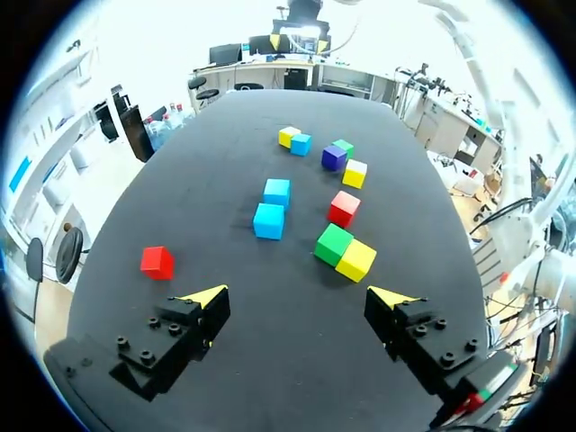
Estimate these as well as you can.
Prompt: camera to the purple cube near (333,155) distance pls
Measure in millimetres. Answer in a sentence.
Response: The purple cube near (333,155) sits 292 millimetres from the camera.

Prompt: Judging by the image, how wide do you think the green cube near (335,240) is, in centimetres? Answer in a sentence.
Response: The real width of the green cube near (335,240) is roughly 3.0 centimetres.

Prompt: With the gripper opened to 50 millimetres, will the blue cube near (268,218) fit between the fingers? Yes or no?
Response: yes

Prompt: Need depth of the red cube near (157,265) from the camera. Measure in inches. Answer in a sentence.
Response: Measured from the camera, the red cube near (157,265) is 6.5 inches away.

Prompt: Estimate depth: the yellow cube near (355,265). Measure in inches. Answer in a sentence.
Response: The yellow cube near (355,265) appears at a camera distance of 7.1 inches.

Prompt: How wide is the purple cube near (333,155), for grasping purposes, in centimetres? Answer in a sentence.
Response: The physical width of the purple cube near (333,155) comes out to 4.0 centimetres.

